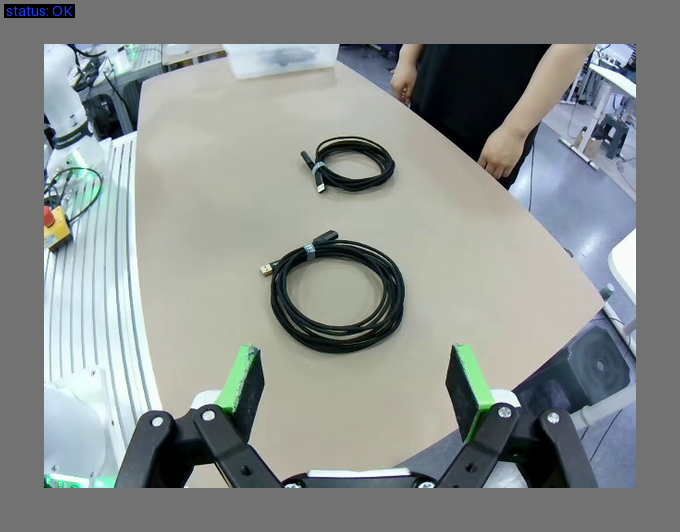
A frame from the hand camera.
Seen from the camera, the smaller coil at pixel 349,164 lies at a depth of 21in.
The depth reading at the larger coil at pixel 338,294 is 15in.
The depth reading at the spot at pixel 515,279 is 16in.
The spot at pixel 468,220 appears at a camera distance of 19in.
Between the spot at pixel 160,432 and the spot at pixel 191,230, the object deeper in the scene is the spot at pixel 191,230.
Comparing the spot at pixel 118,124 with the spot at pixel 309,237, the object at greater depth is the spot at pixel 118,124.
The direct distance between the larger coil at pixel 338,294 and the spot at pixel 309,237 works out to 4in.
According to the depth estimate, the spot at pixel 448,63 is 26in from the camera.
